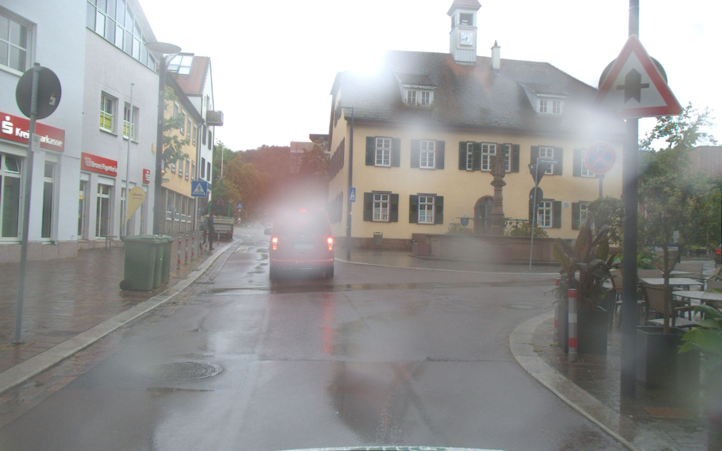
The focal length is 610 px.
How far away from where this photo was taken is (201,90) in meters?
57.7

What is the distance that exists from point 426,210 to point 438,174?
2.14 metres

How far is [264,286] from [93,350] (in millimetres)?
7991

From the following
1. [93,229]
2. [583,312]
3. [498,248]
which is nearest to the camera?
[583,312]

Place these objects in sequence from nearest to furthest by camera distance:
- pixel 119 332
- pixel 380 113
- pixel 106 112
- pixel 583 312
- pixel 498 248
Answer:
1. pixel 583 312
2. pixel 119 332
3. pixel 498 248
4. pixel 106 112
5. pixel 380 113

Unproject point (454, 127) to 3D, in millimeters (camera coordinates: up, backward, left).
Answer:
(5226, -35327, -5066)

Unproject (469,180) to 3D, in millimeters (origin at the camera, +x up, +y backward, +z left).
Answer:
(2326, -35722, -6061)

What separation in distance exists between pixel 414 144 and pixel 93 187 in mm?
17559

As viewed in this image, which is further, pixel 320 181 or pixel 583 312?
pixel 320 181

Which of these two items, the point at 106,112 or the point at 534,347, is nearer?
the point at 534,347

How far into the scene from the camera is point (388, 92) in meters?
37.2

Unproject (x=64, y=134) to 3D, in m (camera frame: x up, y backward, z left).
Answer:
(2.63, -19.10, 9.50)

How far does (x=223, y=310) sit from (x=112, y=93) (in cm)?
1993

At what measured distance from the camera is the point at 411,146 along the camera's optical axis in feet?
116

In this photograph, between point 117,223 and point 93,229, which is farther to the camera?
point 117,223

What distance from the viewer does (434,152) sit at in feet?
117

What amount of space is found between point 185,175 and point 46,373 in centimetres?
4660

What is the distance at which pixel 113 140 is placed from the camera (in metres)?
27.0

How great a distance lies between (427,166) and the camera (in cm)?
3545

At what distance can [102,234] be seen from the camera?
27.7 m

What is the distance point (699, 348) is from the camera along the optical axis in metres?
4.26

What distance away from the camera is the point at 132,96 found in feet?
83.9

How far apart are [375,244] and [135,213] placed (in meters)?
12.9
